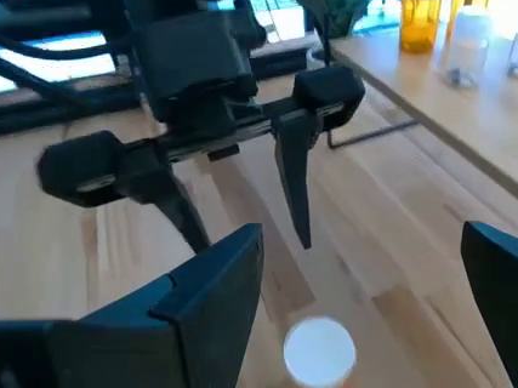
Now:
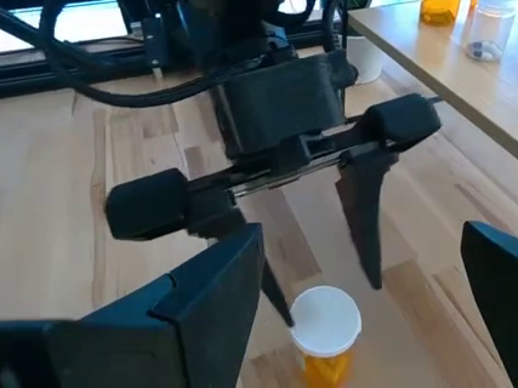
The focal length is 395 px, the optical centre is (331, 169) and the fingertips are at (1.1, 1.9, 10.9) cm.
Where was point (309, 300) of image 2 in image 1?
[304, 333]
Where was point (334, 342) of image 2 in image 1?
[329, 374]
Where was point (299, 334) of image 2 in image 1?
[294, 367]
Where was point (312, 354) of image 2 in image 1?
[308, 386]
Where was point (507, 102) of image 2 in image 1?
[485, 127]
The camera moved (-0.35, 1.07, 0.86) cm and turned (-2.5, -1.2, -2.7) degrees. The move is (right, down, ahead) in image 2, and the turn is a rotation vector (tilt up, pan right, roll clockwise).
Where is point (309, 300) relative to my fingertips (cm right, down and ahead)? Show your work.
In image 1: (304, 333)
Lens distortion: small
With the camera's turn undone = (304, 333) rotated by (2.5, 1.2, 2.7) degrees = (306, 312)
Disparity in y = 312 − 300 = 12 px
Pixels from centre = 312 − 169 = 143 px
Depth = (focal length × move down − pixels from centre × move ahead) / disparity = (395 × 1.07 − 143 × 0.86) / 12 = (422.65 − 122.98) / 12 = 299.67 / 12 = 25.0 cm
Right of the camera = (x − centre x) × depth / focal length = (309 − 331) × 25.0 / 395 = -1.4 cm
Down from the camera = (y − centre y) × depth / focal length = (300 − 169) × 25.0 / 395 = 8.3 cm
Offset = (right, down, depth) − fingertips = (-1.4, 8.3, 25.0) − (1.1, 1.9, 10.9) = (-2.5, 6.4, 14.1) cm
Between the fingers? no
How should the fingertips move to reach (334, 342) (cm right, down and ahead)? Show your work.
In image 1: (329, 374)
Lens distortion: small, but there's too little parallax to triangulate reliably
Estimated depth ≈ 23.5 cm
Right of the camera = (x − centre x) × depth / focal length = (334 − 331) × 23.5 / 395 = 0.2 cm
Down from the camera = (y − centre y) × depth / focal length = (342 − 169) × 23.5 / 395 = 10.3 cm
Offset = (right, down, depth) − fingertips = (0.2, 10.3, 23.5) − (1.1, 1.9, 10.9) = (-0.9, 8.4, 12.6) cm
Between the fingers? no
